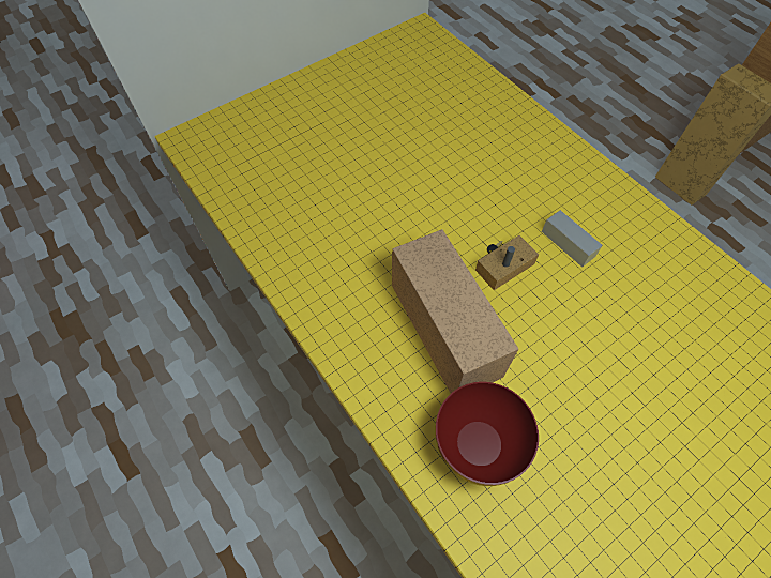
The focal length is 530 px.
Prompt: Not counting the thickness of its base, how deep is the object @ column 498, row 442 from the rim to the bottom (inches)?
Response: 3

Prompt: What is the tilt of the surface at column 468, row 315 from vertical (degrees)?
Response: 90

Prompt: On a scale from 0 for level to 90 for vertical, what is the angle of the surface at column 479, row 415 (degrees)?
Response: 41

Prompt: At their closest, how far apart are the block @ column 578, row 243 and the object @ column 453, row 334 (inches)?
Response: 9

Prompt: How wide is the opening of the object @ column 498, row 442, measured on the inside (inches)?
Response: 6

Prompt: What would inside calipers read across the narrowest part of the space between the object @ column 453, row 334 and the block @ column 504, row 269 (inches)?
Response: 3

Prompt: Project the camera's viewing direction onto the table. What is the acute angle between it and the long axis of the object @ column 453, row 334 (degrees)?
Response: 25

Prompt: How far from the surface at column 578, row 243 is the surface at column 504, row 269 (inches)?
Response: 6

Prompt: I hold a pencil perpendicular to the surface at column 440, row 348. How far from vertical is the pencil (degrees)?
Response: 90

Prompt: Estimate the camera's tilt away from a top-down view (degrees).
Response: 30

